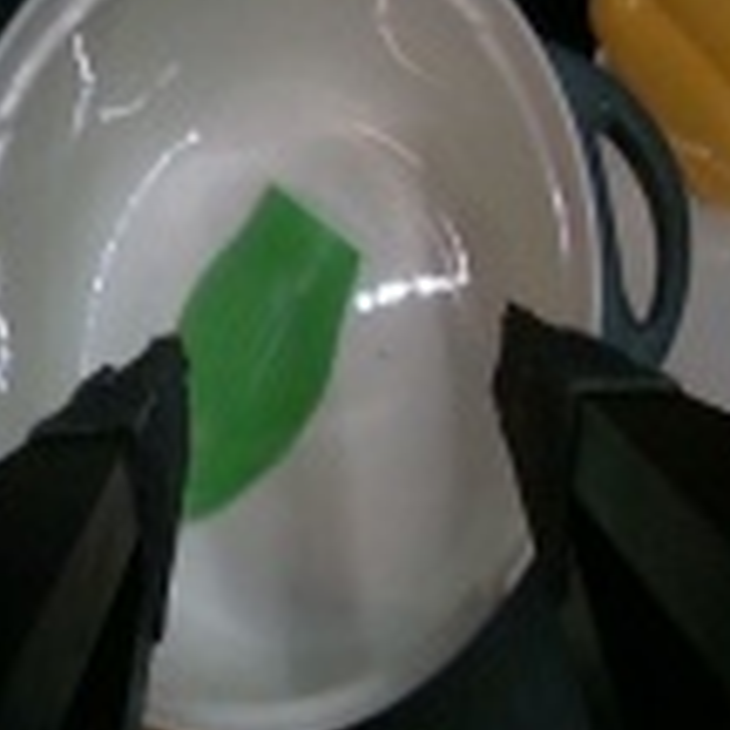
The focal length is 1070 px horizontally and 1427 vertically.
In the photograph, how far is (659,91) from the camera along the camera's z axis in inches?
8.08

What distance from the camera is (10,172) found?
0.184 meters

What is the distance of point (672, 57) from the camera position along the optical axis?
0.203 meters

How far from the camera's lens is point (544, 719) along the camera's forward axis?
8.56 inches
